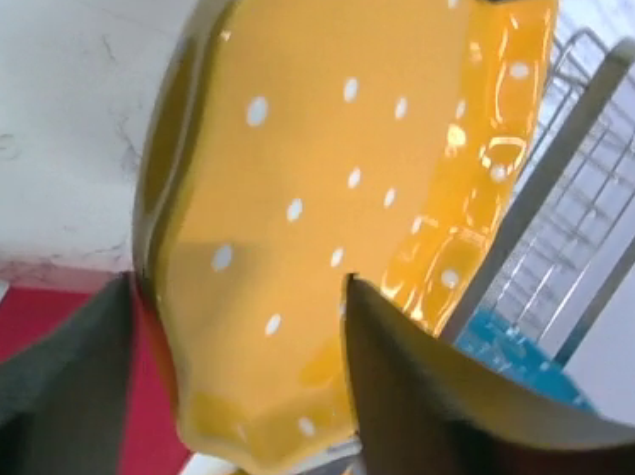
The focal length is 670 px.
The picture puts the surface at (x=576, y=287) at a depth of 74.4 cm.
Seen from the camera, the surface at (x=219, y=350) lies at a depth of 17.6 cm.
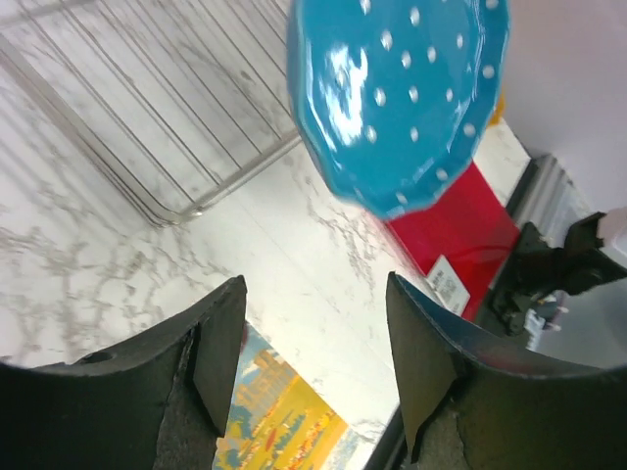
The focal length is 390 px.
The picture puts the surface at (x=146, y=150) at a depth of 35.1 cm.
Seen from the camera, the surface at (x=612, y=257) lies at a depth of 45.8 cm.
